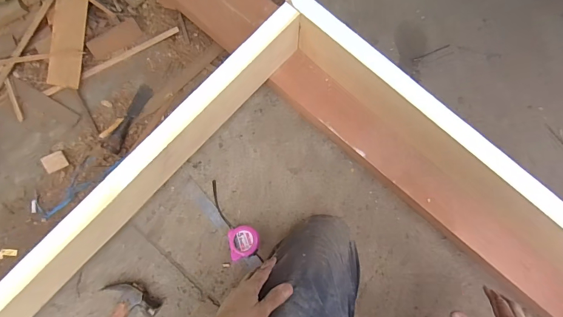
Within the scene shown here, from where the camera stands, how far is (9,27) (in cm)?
87.3

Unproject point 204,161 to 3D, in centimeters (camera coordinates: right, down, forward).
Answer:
(-18.0, 0.6, 82.7)

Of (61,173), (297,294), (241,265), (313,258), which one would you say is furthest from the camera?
(61,173)

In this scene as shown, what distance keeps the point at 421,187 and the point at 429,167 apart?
4.3cm

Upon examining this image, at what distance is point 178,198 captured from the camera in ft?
2.653

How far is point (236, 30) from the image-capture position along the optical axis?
2.787ft

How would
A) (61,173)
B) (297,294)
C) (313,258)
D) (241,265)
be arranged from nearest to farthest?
(297,294), (313,258), (241,265), (61,173)

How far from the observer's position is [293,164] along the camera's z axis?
81.6 cm

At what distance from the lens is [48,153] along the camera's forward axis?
0.856m

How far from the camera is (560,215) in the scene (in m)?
0.569

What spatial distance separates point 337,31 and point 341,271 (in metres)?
0.439

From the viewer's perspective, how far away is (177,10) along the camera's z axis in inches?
36.25

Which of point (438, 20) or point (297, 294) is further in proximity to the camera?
point (438, 20)

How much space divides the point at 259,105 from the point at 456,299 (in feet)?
1.986

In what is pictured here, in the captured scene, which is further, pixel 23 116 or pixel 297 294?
pixel 23 116

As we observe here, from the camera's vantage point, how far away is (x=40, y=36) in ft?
2.897

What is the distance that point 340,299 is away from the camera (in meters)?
0.587

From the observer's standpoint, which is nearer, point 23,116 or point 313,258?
point 313,258

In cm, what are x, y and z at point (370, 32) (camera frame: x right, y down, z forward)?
(22.2, -31.2, 87.3)

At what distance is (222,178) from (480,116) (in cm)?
62.1

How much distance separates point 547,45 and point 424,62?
0.305 meters

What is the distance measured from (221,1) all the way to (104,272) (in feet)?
2.230

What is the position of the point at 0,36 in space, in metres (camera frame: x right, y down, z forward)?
(-0.695, -0.301, 0.870)
